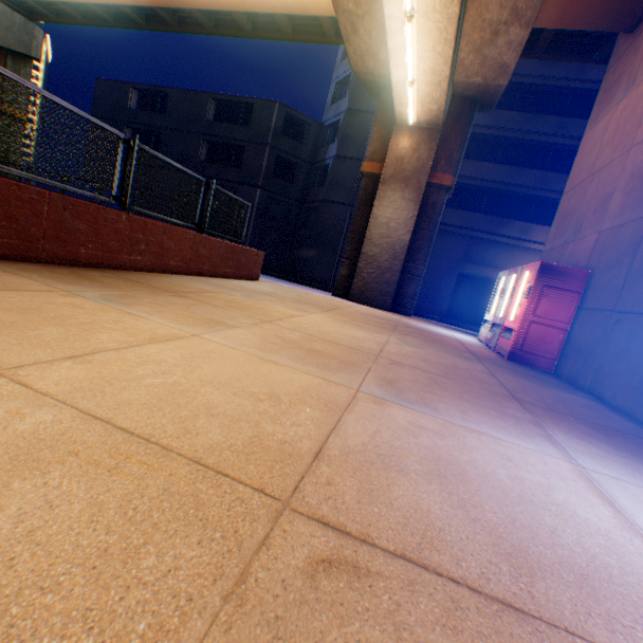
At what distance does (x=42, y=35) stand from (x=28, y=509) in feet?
85.2

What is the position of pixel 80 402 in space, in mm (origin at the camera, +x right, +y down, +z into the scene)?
(-1055, 355, 1458)

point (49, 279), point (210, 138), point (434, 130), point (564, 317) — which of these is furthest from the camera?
point (210, 138)

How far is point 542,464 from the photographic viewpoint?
2.10 m

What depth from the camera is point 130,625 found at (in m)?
0.70

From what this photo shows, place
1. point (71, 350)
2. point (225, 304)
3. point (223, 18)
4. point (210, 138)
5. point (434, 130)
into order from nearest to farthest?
1. point (71, 350)
2. point (225, 304)
3. point (434, 130)
4. point (223, 18)
5. point (210, 138)

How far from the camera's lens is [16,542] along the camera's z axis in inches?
31.5

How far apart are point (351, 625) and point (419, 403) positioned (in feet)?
6.50

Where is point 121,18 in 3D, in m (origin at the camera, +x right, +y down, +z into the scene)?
(-8.97, -13.52, 15.04)

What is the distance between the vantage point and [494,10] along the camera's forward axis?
23.2 ft

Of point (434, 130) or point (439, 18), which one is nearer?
point (439, 18)

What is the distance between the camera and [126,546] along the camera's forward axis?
34.1 inches

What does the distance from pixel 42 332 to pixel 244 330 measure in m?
1.76

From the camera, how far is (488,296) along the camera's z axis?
24.5 meters

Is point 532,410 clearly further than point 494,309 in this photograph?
No

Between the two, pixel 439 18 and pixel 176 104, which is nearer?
pixel 439 18

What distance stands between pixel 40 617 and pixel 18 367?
53.5 inches

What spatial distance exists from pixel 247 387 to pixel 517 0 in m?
9.20

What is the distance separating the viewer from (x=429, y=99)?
381 inches

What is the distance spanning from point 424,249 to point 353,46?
6.22 meters

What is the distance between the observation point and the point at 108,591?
748 mm

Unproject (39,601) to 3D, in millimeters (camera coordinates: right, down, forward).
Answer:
(-592, 588, 694)

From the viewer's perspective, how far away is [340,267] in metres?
12.8
